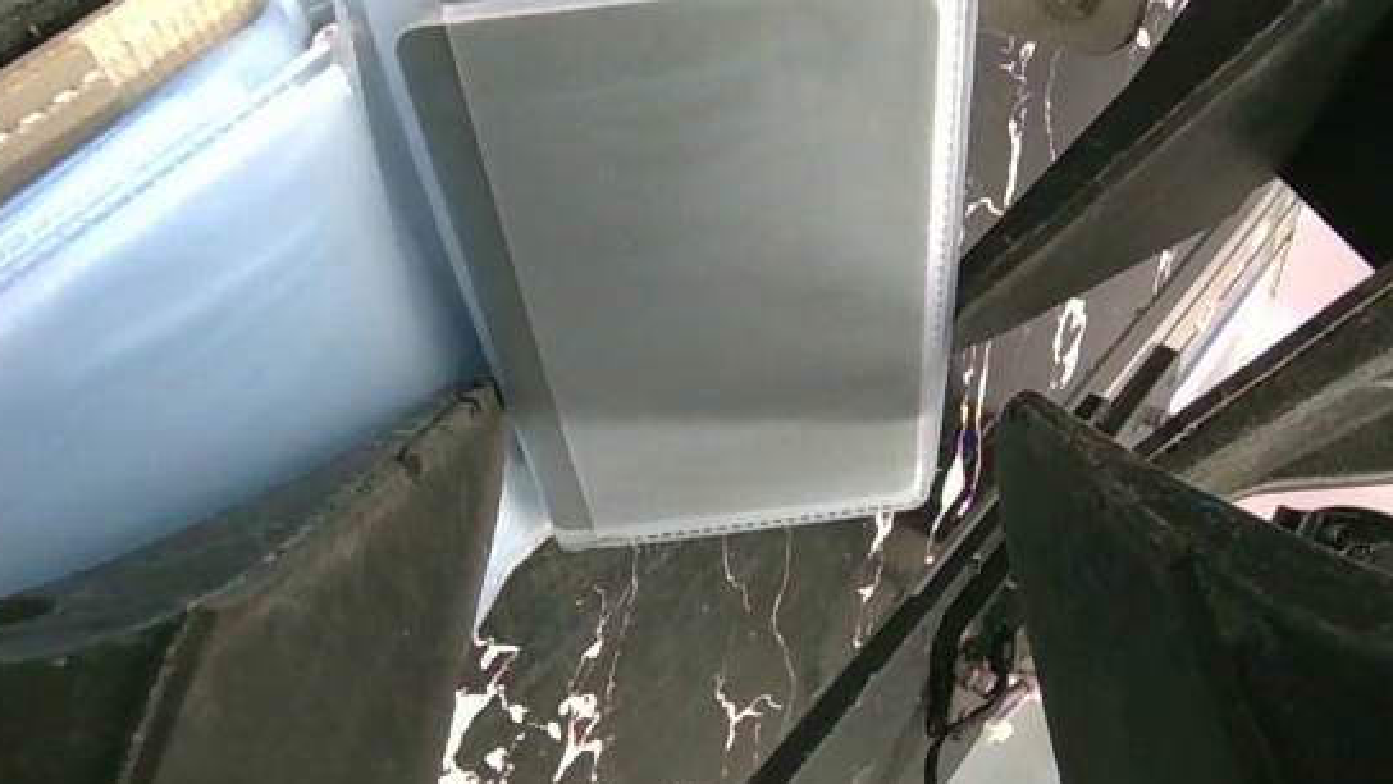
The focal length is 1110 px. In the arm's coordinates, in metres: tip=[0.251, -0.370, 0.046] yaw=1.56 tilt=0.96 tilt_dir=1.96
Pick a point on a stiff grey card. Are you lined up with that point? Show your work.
Stiff grey card: pixel (720, 270)
Spot straight below the gripper: (743, 408)
Error right in the picture ≈ -0.007 m
Error up in the picture ≈ 0.027 m
Picture right, in the arm's axes = (cos(yaw), sin(yaw)) = (cos(1.56), sin(1.56)) = (0.011, 1.000)
Picture up, in the arm's axes = (-sin(yaw), cos(yaw)) = (-1.000, 0.011)
Move = error right × picture right + error up × picture up = -0.007 × (0.011, 1.000) + 0.027 × (-1.000, 0.011) = (-0.027, -0.007) m
Goal = tip + move = (0.251, -0.370) + (-0.027, -0.007) = (0.224, -0.377) m
Distance to move = √((-0.027)² + (-0.007)²) = 0.028 m
Lined up (within 0.02 m)? 0.028 ≥ 0.02, so no
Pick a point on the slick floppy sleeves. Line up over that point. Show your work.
Slick floppy sleeves: pixel (83, 395)
Spot straight below the gripper: (743, 408)
Error right in the picture ≈ -0.066 m
Error up in the picture ≈ 0.032 m
Picture right, in the arm's axes = (cos(yaw), sin(yaw)) = (cos(1.56), sin(1.56)) = (0.011, 1.000)
Picture up, in the arm's axes = (-sin(yaw), cos(yaw)) = (-1.000, 0.011)
Move = error right × picture right + error up × picture up = -0.066 × (0.011, 1.000) + 0.032 × (-1.000, 0.011) = (-0.033, -0.066) m
Goal = tip + move = (0.251, -0.370) + (-0.033, -0.066) = (0.218, -0.436) m
Distance to move = √((-0.033)² + (-0.066)²) = 0.074 m
Lined up to begin with (within 0.02 m)? 0.074 ≥ 0.02, so no
